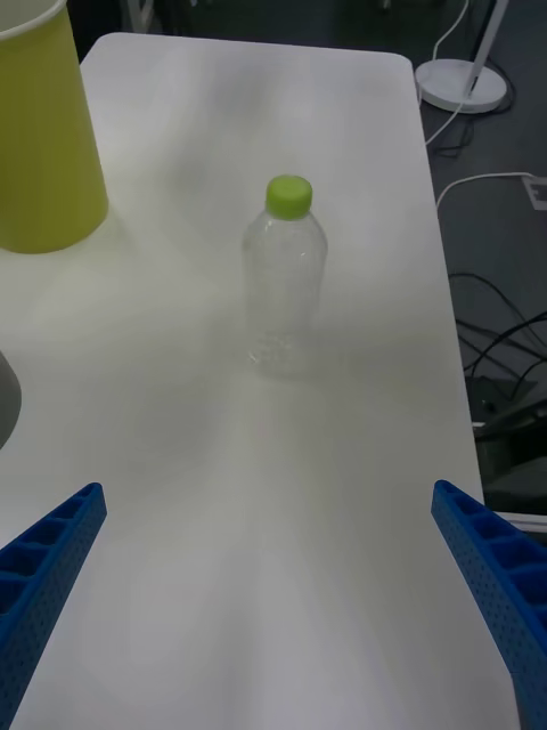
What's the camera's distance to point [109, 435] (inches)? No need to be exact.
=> 17 inches
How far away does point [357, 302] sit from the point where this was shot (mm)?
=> 515 millimetres
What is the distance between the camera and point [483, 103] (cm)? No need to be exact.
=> 211 centimetres
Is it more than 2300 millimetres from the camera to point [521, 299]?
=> No
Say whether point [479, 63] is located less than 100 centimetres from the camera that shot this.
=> No
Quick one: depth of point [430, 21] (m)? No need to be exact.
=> 2.72 metres
